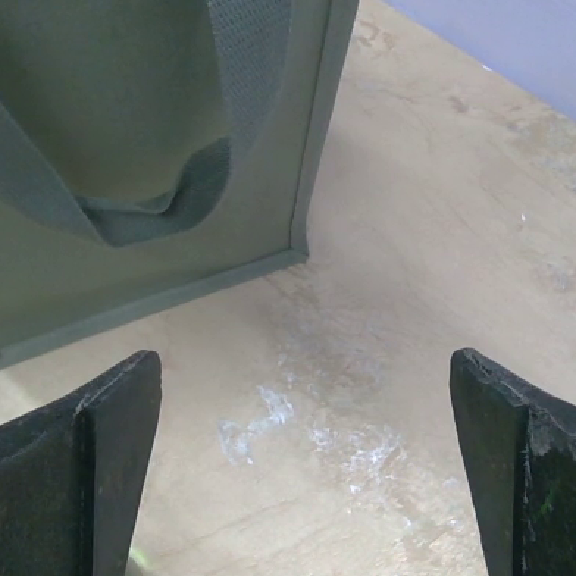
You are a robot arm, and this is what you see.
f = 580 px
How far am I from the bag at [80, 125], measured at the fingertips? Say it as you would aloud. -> sixteen centimetres
